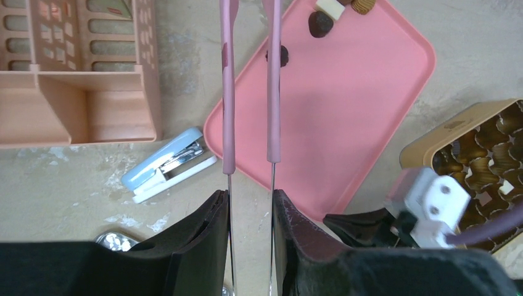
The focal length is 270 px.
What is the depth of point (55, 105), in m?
0.241
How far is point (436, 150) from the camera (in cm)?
34.0
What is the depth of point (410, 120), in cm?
39.5
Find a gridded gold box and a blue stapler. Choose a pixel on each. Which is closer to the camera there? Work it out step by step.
Gridded gold box: pixel (427, 148), depth ≈ 35.6 cm
Blue stapler: pixel (169, 165), depth ≈ 30.3 cm
Compare the depths: 30.3 < 35.6
Answer: blue stapler
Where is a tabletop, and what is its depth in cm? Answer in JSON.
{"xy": [80, 179], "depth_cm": 30.6}
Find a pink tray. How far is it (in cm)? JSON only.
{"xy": [345, 117], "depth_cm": 37.1}
